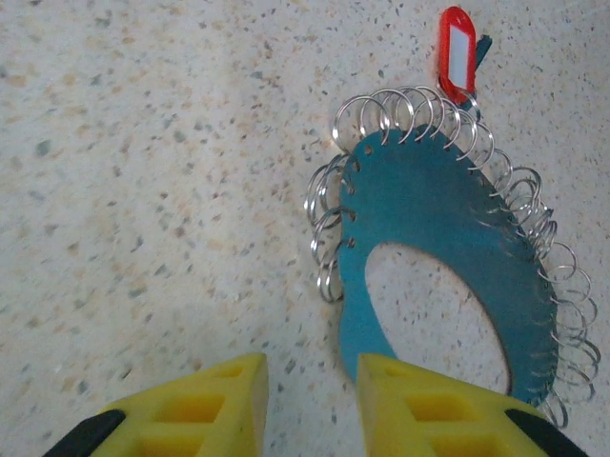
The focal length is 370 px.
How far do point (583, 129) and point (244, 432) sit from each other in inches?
11.01

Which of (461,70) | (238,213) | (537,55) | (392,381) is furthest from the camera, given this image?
(537,55)

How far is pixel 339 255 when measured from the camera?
139 mm

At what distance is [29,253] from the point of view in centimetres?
9.3

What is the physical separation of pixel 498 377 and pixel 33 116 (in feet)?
0.706

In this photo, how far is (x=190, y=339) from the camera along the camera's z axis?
11.2 centimetres

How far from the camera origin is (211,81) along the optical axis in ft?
0.390

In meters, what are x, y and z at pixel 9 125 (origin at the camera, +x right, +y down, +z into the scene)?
(-0.074, -0.027, 0.092)

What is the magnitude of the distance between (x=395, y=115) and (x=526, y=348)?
141 mm

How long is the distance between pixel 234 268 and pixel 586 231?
0.234 meters

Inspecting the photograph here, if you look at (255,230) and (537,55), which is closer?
(255,230)

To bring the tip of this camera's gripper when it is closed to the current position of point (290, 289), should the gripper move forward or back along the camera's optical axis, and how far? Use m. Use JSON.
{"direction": "forward", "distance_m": 0.036}

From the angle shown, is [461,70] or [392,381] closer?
[392,381]

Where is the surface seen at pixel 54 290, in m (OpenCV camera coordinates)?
(-0.065, 0.015, 0.096)

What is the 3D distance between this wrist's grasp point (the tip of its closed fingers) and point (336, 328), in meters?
0.046

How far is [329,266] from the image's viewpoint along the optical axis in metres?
0.138

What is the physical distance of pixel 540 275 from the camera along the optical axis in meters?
0.204

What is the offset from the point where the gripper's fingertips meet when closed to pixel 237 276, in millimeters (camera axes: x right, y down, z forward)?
(-23, -20, 27)

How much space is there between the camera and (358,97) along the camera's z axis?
0.149m

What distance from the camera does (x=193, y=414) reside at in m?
0.074

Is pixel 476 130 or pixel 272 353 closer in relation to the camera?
pixel 272 353

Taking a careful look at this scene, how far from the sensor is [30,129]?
95 mm

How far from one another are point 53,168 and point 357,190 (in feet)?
0.323

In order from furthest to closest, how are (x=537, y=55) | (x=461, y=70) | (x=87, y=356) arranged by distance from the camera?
(x=537, y=55), (x=461, y=70), (x=87, y=356)

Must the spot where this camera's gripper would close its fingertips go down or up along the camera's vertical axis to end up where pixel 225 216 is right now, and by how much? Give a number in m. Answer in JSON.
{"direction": "up", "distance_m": 0.040}

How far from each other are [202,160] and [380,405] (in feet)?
0.282

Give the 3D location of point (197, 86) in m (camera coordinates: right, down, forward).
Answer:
(-0.034, -0.046, 0.117)
